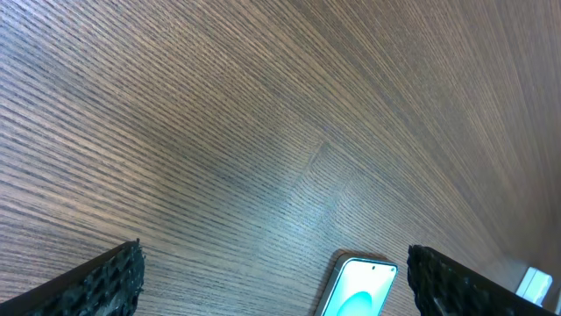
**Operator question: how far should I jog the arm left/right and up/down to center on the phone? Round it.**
right by 6 centimeters and down by 10 centimeters

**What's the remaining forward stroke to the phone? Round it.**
approximately 8 centimeters

